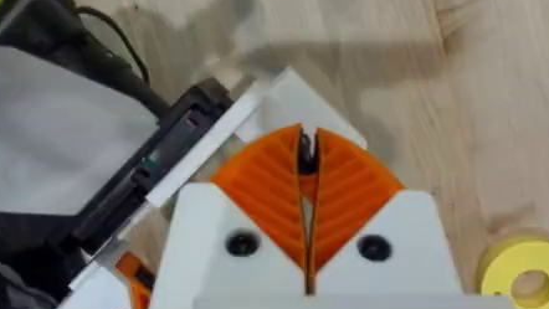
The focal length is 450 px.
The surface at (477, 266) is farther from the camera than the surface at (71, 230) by 7.7 inches.
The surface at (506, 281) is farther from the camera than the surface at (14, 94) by 9.9 inches.
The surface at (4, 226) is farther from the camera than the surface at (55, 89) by 47.2 inches.
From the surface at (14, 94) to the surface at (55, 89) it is 0.6 inches.
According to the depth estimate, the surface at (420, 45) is 14.5 inches from the camera.
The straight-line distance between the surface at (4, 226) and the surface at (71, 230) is 52.8 inches.
